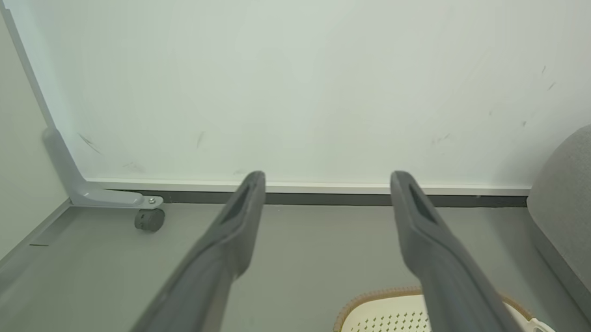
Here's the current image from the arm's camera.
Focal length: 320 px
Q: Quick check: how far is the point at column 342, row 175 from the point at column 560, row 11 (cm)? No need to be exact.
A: 58 centimetres
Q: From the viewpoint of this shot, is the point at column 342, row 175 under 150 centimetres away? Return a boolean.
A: true
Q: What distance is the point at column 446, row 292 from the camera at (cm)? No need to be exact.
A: 7 centimetres
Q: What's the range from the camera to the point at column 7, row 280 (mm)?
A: 656 millimetres
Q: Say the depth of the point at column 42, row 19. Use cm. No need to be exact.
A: 64 centimetres
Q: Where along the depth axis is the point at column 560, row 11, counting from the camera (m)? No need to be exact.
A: 0.57 metres
